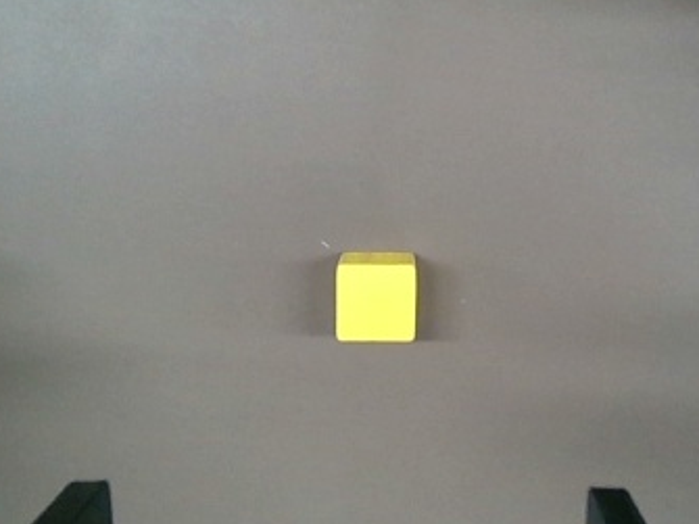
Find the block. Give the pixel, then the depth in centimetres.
(x=376, y=297), 50.9 cm
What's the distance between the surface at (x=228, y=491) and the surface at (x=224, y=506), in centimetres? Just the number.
1.2
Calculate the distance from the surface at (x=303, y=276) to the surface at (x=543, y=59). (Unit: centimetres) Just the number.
21.9
